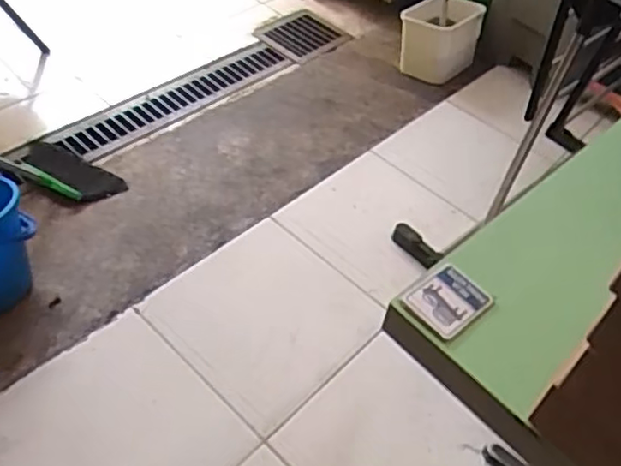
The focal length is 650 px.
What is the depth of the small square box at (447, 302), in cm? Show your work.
Opposite edges: (422, 280), (468, 326)
Actual span ≈ 5.7 cm
Apparent span = √((468 - 422)² + (326 - 280)²) = 65 px
Depth = focal length · actual span / apparent span = 650 · 5.7 / 65 = 57.0 cm
